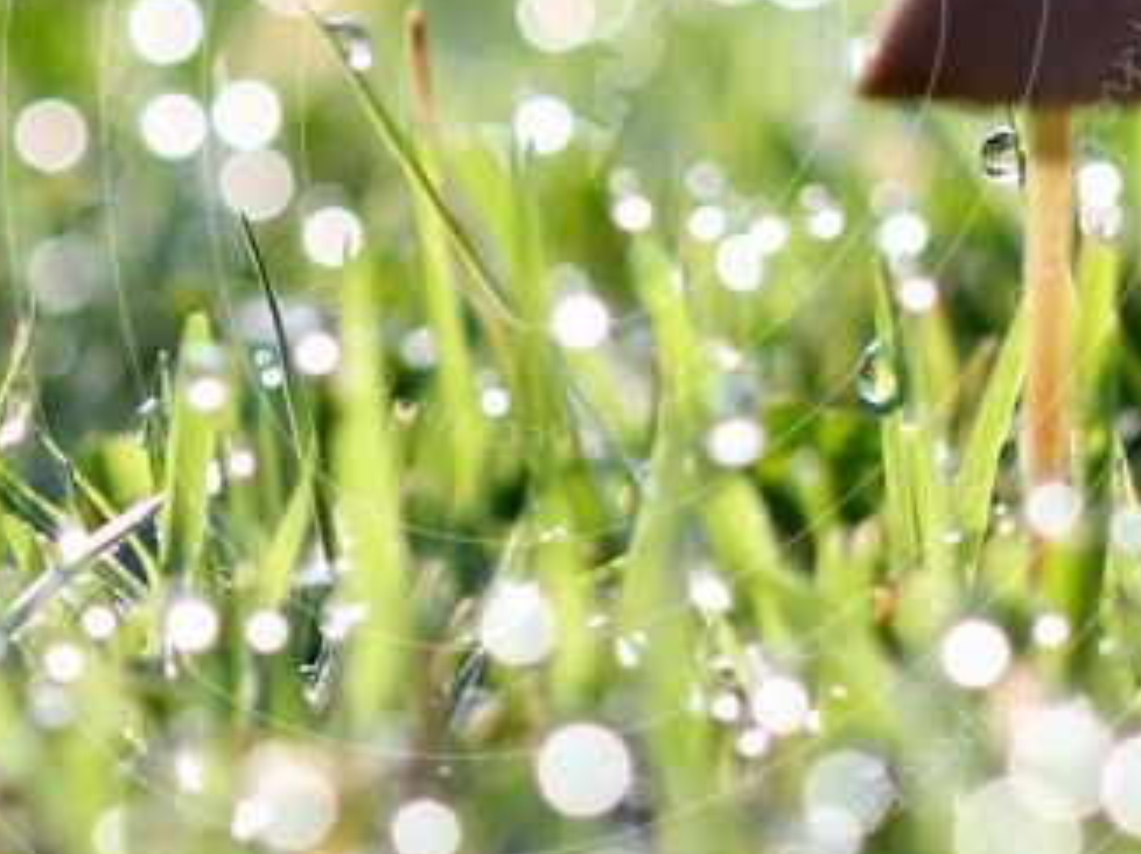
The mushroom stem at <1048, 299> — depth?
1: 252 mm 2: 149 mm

1

